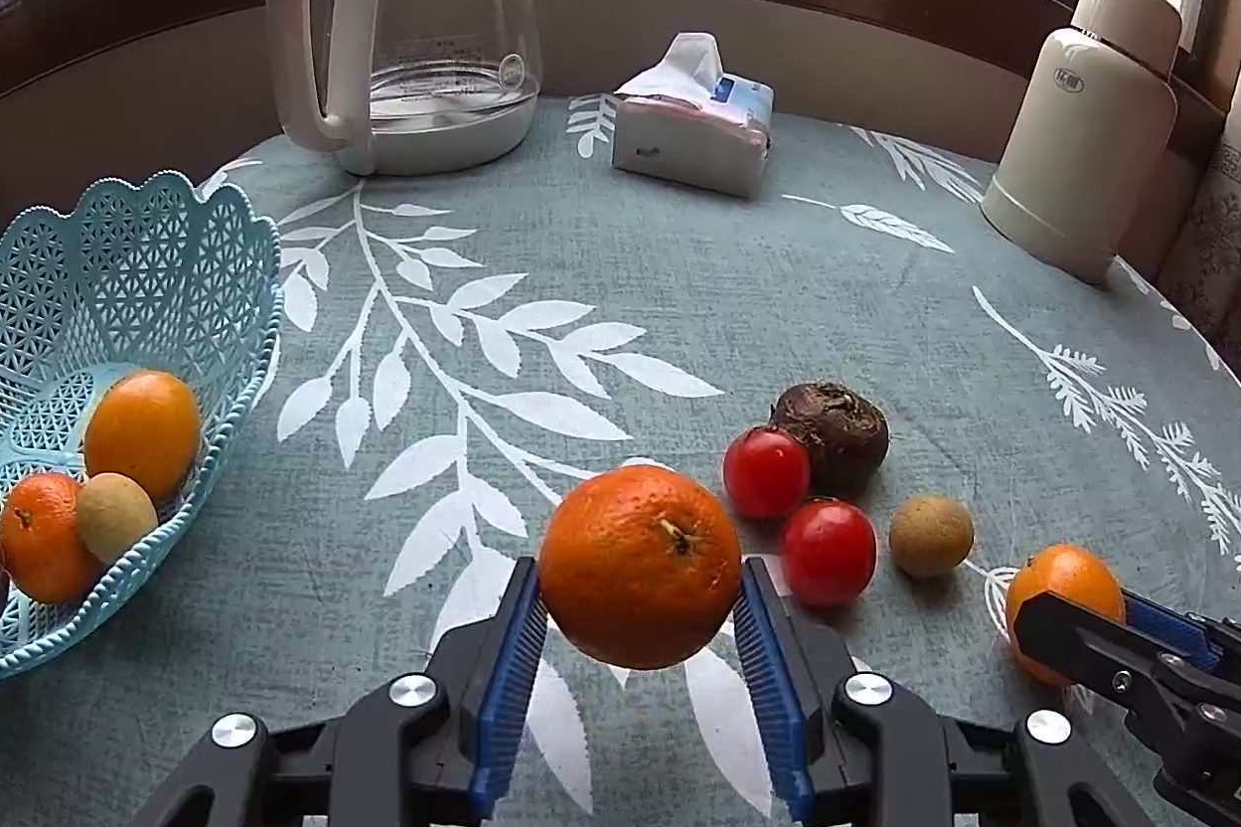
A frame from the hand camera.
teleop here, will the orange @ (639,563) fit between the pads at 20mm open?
No.
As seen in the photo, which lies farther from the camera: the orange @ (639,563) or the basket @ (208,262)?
basket
